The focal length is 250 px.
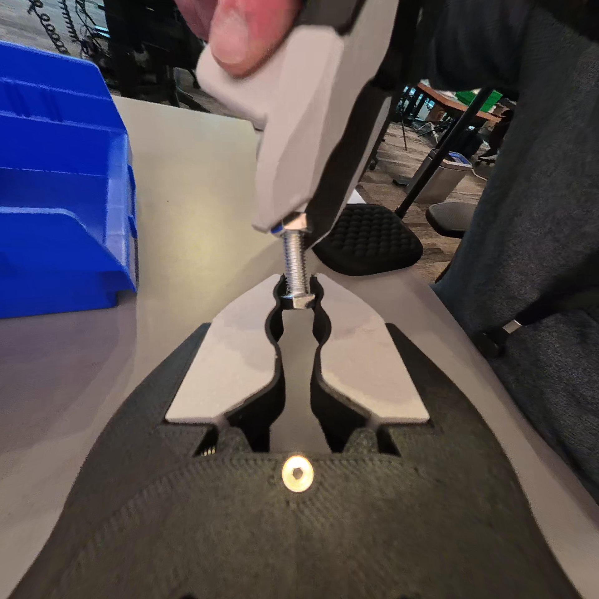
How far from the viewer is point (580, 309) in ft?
0.708

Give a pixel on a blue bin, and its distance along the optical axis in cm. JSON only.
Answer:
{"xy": [65, 194], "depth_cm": 25.6}

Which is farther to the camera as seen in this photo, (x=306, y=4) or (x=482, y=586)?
(x=306, y=4)

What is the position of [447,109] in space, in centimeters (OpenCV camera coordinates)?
(150.4, -192.9, 255.4)

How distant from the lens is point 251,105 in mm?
78

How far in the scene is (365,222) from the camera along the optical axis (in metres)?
0.365

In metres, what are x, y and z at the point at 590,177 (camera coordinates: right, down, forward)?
(0.230, -0.096, 0.199)

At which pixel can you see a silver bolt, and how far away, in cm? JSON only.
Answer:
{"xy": [294, 259], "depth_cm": 10.7}

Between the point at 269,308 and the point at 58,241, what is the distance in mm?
129

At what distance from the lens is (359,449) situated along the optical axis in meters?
0.056

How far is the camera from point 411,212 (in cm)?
222.8

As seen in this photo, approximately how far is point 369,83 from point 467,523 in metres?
0.166

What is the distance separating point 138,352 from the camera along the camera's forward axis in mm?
191

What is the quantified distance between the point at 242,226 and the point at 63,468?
0.852 feet

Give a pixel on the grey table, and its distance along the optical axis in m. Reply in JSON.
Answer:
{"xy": [194, 162], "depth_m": 0.363}

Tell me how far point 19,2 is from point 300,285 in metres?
4.411

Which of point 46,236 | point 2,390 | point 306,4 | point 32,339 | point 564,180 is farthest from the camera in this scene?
point 564,180

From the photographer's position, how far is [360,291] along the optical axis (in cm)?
30.4

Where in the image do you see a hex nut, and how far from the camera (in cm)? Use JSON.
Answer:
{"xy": [293, 224], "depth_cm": 10.0}

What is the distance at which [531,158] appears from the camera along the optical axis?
0.769ft

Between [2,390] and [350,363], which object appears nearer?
[350,363]
